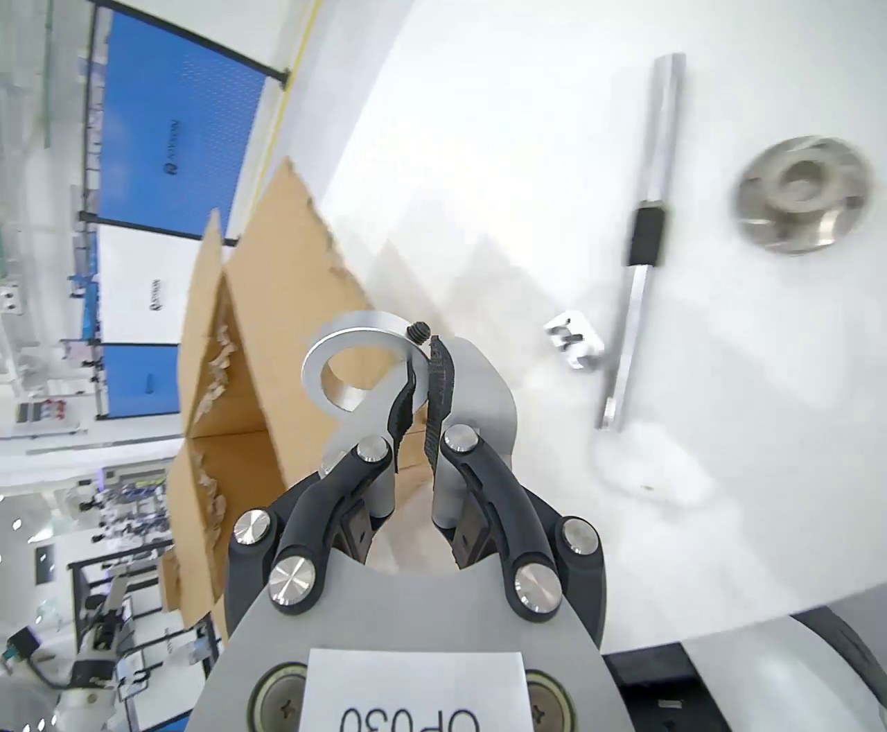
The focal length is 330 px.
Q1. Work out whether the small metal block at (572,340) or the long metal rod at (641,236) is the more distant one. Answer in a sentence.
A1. As for the small metal block at (572,340) and the long metal rod at (641,236), the farther away is the small metal block.

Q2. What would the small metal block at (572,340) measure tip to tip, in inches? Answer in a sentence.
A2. The span of the small metal block at (572,340) along its longest direction is 1.8 inches.

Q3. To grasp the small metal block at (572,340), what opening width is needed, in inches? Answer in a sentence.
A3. A grasp on the small metal block at (572,340) requires a jaw opening of about 1.0 inches.

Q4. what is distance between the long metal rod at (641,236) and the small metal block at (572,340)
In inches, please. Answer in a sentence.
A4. The long metal rod at (641,236) and the small metal block at (572,340) sit about 3.0 inches from each other.

